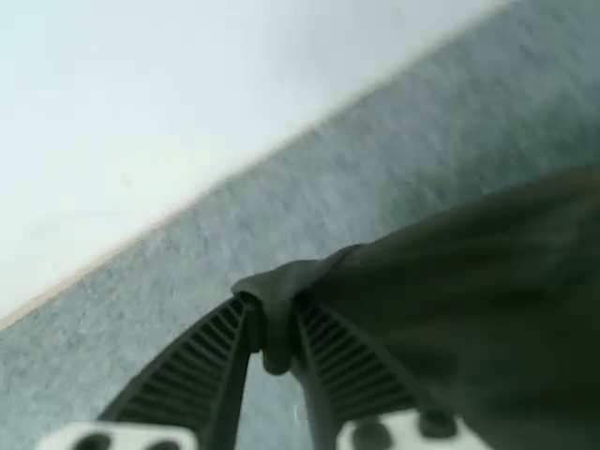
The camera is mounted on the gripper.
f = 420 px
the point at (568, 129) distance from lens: 241 mm
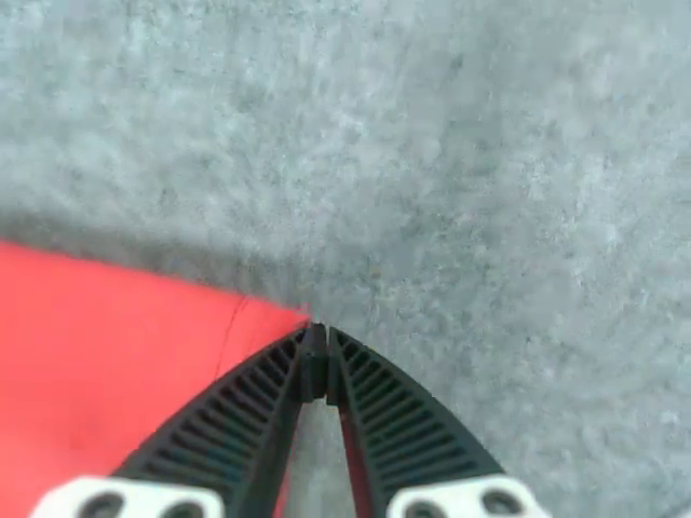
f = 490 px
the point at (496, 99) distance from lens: 185 mm
